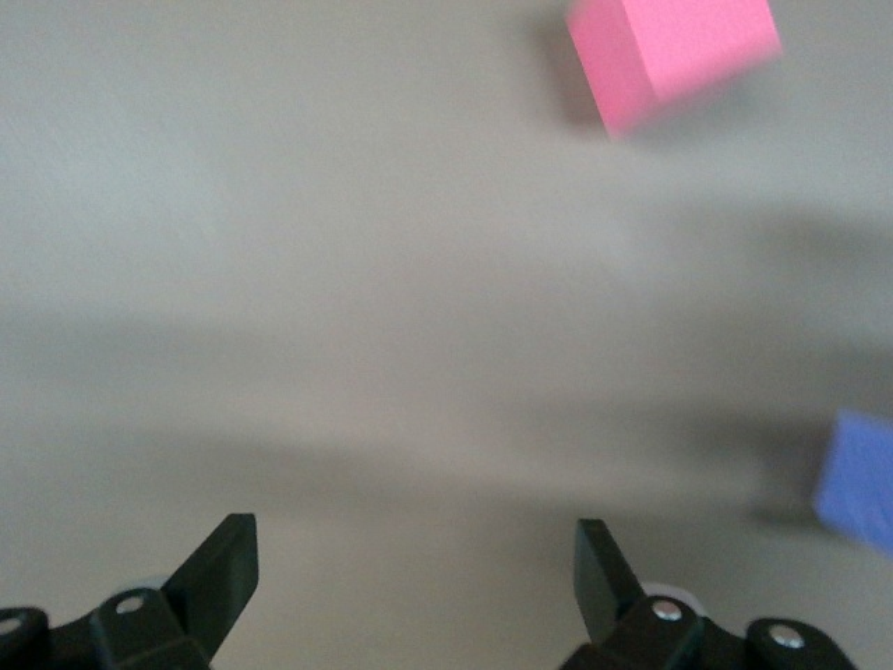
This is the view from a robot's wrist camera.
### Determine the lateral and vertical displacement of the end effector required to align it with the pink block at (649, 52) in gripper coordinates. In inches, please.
3.8 inches to the right, 7.1 inches up

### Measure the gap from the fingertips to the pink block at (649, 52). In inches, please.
8.7 inches

